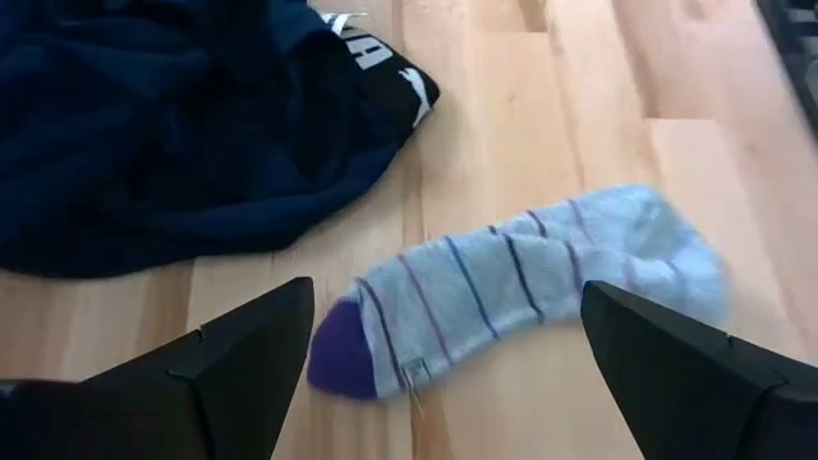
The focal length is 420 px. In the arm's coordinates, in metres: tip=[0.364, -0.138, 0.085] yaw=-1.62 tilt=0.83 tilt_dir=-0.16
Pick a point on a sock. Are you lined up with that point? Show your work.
Sock: at (511, 280)
Where the gripper would land if lowered straight down: (412, 364)
Gap right in the image ~ 0.048 m
Gap up in the image ~ 0.038 m
Image right, in the arm's axes = (cos(yaw), sin(yaw)) = (cos(-1.62), sin(-1.62)) = (-0.049, -0.999)
Image up, in the arm's axes = (-sin(yaw), cos(yaw)) = (0.999, -0.049)
Move = gap right * image right + gap up * image up = 0.048 * (-0.049, -0.999) + 0.038 * (0.999, -0.049) = (0.036, -0.050) m
Goal = tip + move = (0.364, -0.138) + (0.036, -0.050) = (0.400, -0.188) m
Length of the move = sqrt(0.036**2 + (-0.050)**2) = 0.062 m
Lined up (within 0.02 m)? 0.062 >= 0.02, so no
